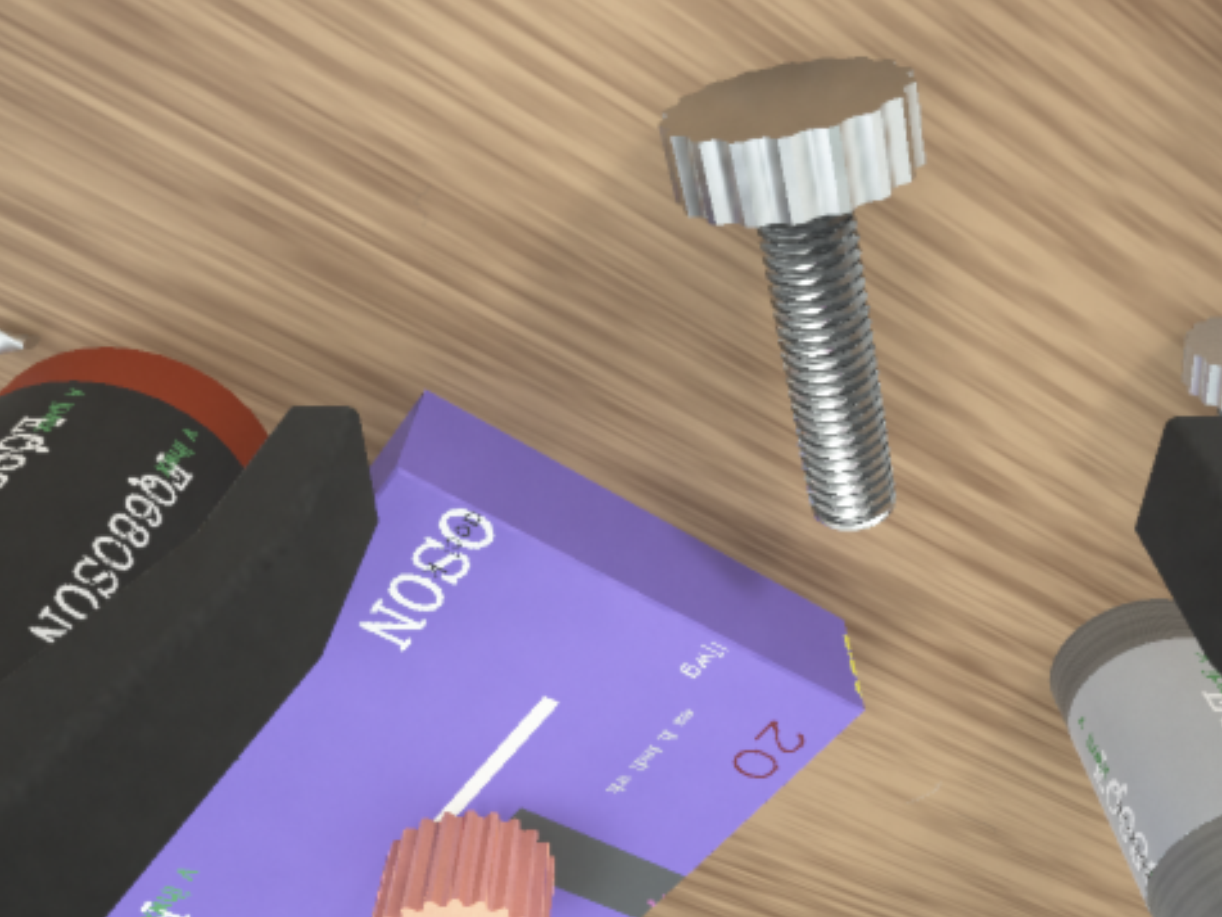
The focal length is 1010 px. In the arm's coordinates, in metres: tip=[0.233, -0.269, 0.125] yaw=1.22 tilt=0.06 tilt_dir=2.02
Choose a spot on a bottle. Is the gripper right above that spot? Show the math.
Bottle: pixel (1207, 789)
Going straight down, the gripper lands at: (720, 220)
Error right in the picture ≈ 0.111 m
Error up in the picture ≈ -0.116 m
Picture right, in the arm's axes = (cos(yaw), sin(yaw)) = (cos(1.22), sin(1.22)) = (0.344, 0.939)
Picture up, in the arm's axes = (-sin(yaw), cos(yaw)) = (-0.939, 0.344)
Move = error right · picture right + error up · picture up = 0.111 · (0.344, 0.939) + (-0.116) · (-0.939, 0.344) = (0.147, 0.064) m
New position = tip + move = (0.233, -0.269) + (0.147, 0.064) = (0.380, -0.205) m
Distance to move = √(0.147² + 0.064²) = 0.160 m
Lined up (within 0.02 m)? 0.160 ≥ 0.02, so no
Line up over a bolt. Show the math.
Bolt: pixel (799, 173)
Going straight down, the gripper lands at: (720, 220)
Error right in the picture ≈ 0.009 m
Error up in the picture ≈ 0.028 m
Picture right, in the arm's axes = (cos(yaw), sin(yaw)) = (cos(1.22), sin(1.22)) = (0.344, 0.939)
Picture up, in the arm's axes = (-sin(yaw), cos(yaw)) = (-0.939, 0.344)
Move = error right · picture right + error up · picture up = 0.009 · (0.344, 0.939) + 0.028 · (-0.939, 0.344) = (-0.023, 0.018) m
New position = tip + move = (0.233, -0.269) + (-0.023, 0.018) = (0.210, -0.251) m
Distance to move = √((-0.023)² + 0.018²) = 0.029 m
Lined up already (within 0.02 m)? 0.029 ≥ 0.02, so no
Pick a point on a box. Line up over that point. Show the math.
Box: pixel (512, 702)
Going straight down, the gripper lands at: (720, 220)
Error right in the picture ≈ -0.048 m
Error up in the picture ≈ -0.109 m
Picture right, in the arm's axes = (cos(yaw), sin(yaw)) = (cos(1.22), sin(1.22)) = (0.344, 0.939)
Picture up, in the arm's axes = (-sin(yaw), cos(yaw)) = (-0.939, 0.344)
Move = error right · picture right + error up · picture up = -0.048 · (0.344, 0.939) + (-0.109) · (-0.939, 0.344) = (0.086, -0.083) m
New position = tip + move = (0.233, -0.269) + (0.086, -0.083) = (0.319, -0.352) m
Distance to move = √(0.086² + (-0.083)²) = 0.120 m
Lined up already (within 0.02 m)? 0.120 ≥ 0.02, so no
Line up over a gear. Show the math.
Gear: pixel (465, 879)
Going straight down, the gripper lands at: (720, 220)
Error right in the picture ≈ -0.060 m
Error up in the picture ≈ -0.149 m
Picture right, in the arm's axes = (cos(yaw), sin(yaw)) = (cos(1.22), sin(1.22)) = (0.344, 0.939)
Picture up, in the arm's axes = (-sin(yaw), cos(yaw)) = (-0.939, 0.344)
Move = error right · picture right + error up · picture up = -0.060 · (0.344, 0.939) + (-0.149) · (-0.939, 0.344) = (0.119, -0.108) m
New position = tip + move = (0.233, -0.269) + (0.119, -0.108) = (0.352, -0.377) m
Distance to move = √(0.119² + (-0.108)²) = 0.161 m
Lined up already (within 0.02 m)? 0.161 ≥ 0.02, so no
